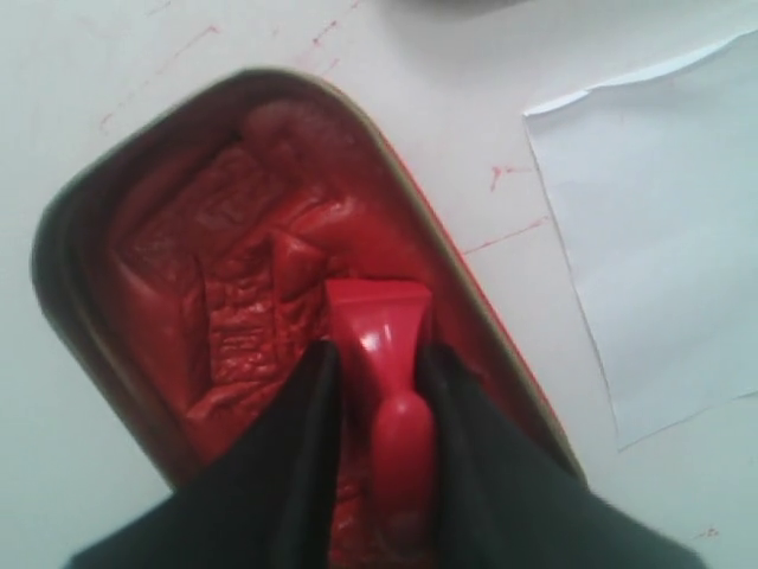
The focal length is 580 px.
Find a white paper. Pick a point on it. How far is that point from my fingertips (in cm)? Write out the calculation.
Where the fingertips would meet: pixel (373, 416), depth ~ 12.0 cm
White paper: pixel (665, 224), depth ~ 18.9 cm
Ahead = object depth - fingertip depth = 18.9 - 12.0 = 6.9 cm
Right of the fingertips ~ 9.3 cm
Down from the fingertips ~ -4.4 cm
Distance = sqrt(ahead**2 + right**2 + down**2) = sqrt(6.9**2 + 9.3**2 + (-4.4)**2) = 12.4 cm
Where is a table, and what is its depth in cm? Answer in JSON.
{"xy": [508, 236], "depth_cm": 18.3}
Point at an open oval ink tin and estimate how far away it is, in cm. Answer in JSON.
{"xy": [83, 298], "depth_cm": 15.7}
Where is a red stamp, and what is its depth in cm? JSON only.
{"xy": [380, 317], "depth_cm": 11.3}
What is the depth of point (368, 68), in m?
0.171
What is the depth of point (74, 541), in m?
0.177
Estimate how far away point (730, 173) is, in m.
0.189
